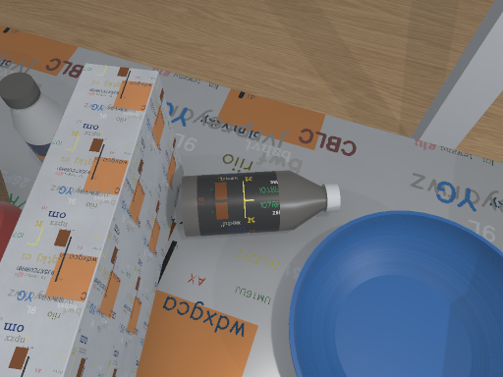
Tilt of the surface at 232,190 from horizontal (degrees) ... 2
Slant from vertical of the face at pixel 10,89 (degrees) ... 90
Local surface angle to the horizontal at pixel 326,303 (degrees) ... 30
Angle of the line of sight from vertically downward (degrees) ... 28
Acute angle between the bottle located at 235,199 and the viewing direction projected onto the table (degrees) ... 84
